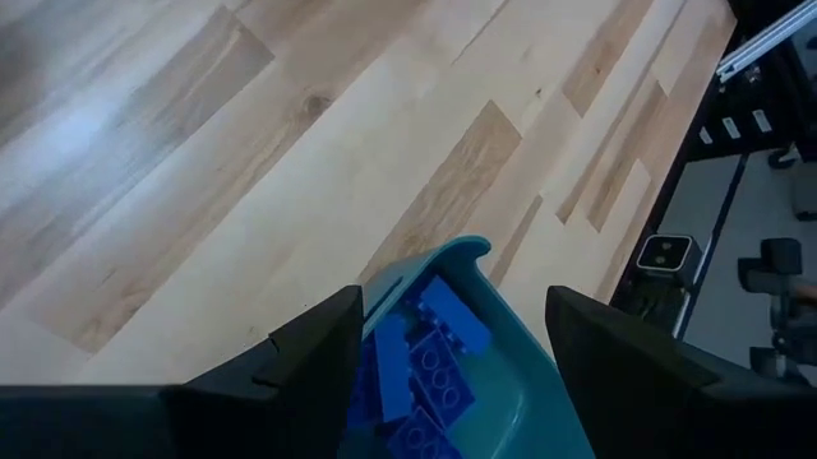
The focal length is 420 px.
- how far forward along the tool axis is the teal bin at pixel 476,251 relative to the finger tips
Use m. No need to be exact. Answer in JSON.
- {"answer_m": 0.12}
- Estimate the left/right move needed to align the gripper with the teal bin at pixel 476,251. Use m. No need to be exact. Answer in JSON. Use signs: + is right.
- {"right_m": 0.03}
